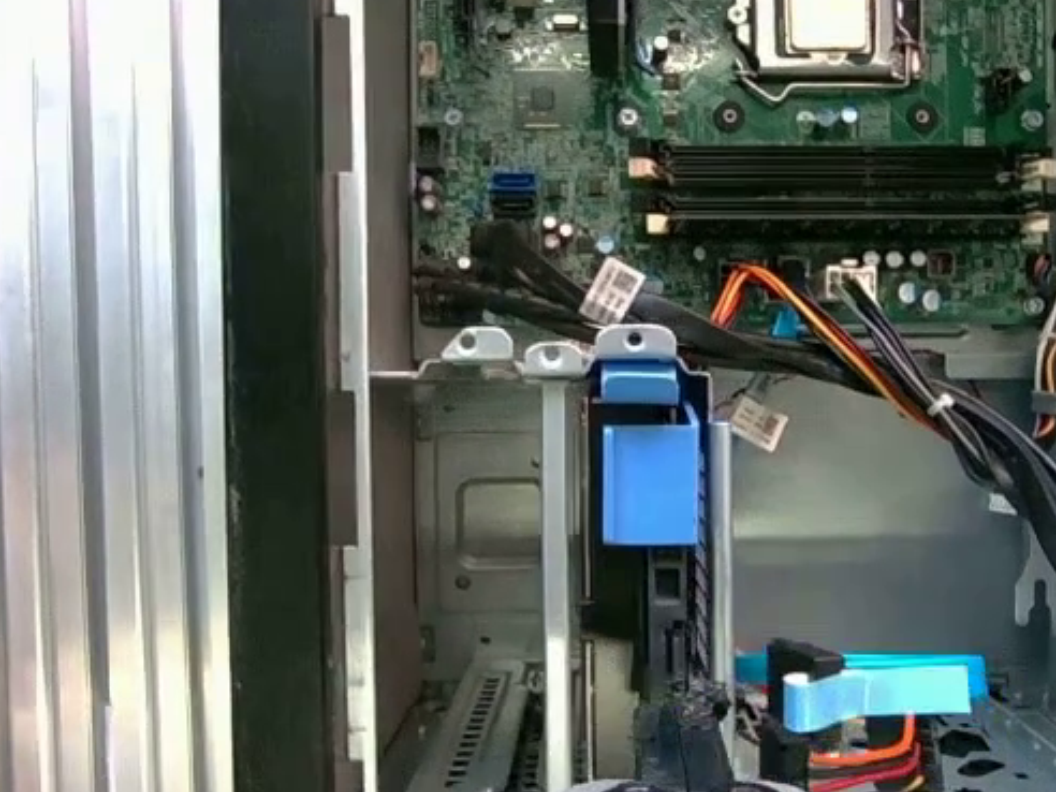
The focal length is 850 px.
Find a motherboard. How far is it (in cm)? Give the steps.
Position in the image: (683, 80)
Endpoints: (417, 105), (1048, 105)
Apparent size = 1048 − 417 = 631 px
Actual size ≈ 24.5 cm
Depth = focal length × actual size / apparent size = 850 × 24.5 / 631 = 33.0 cm
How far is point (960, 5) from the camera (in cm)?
32.9
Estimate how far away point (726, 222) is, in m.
0.299
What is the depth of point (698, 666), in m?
0.198
